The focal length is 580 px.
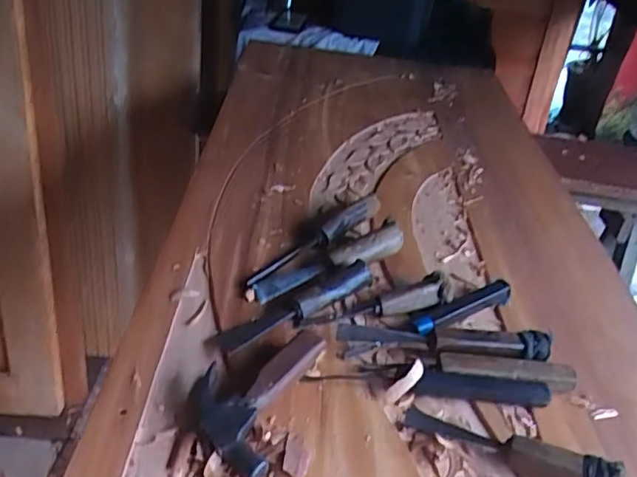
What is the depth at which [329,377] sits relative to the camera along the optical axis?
55.9cm

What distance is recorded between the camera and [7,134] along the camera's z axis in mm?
1187

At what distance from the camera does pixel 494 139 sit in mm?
991

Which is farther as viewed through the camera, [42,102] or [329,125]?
[42,102]

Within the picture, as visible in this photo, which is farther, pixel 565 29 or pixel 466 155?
pixel 565 29

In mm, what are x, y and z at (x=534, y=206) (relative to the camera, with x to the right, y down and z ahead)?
(310, -46, 827)

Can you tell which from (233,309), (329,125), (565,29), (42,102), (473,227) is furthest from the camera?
(565,29)

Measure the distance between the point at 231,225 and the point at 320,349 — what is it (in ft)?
0.794

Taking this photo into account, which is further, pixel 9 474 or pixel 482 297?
pixel 9 474

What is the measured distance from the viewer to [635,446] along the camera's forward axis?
0.539 metres

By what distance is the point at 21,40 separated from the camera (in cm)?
109.5

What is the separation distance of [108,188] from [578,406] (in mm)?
1107

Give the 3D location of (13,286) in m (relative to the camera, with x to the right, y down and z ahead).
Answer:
(-0.698, 0.111, 1.320)

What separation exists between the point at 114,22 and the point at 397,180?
0.700m

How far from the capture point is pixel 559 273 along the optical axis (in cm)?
74.9

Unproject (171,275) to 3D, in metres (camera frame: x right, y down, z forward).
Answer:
(-0.165, 0.041, 0.650)

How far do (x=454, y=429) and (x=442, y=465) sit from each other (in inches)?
1.46

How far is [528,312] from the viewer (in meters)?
0.686

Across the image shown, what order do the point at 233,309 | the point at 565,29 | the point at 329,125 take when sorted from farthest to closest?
1. the point at 565,29
2. the point at 329,125
3. the point at 233,309

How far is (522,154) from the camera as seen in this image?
0.936m

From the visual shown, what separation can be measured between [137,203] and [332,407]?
1.142 meters

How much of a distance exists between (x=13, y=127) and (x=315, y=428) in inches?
39.08

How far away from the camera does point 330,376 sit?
0.559 metres
